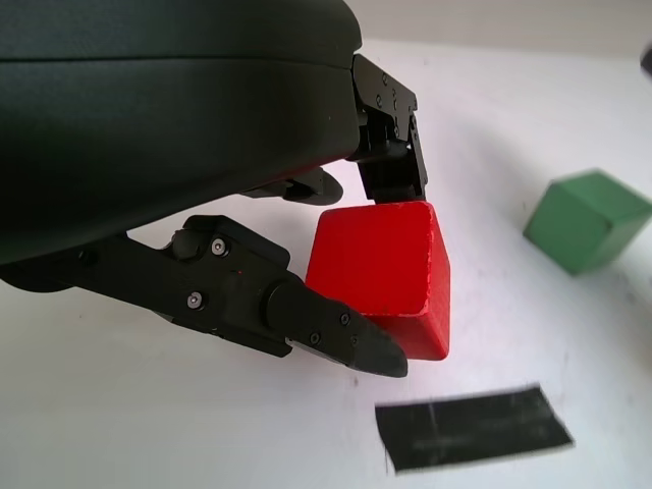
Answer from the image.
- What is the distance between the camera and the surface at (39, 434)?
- 0.142m.
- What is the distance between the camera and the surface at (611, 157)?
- 0.273m.
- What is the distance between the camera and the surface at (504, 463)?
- 0.148m.
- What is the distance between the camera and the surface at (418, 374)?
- 0.167m.
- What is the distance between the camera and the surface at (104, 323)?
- 0.171m.
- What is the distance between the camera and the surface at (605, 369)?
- 0.172m.
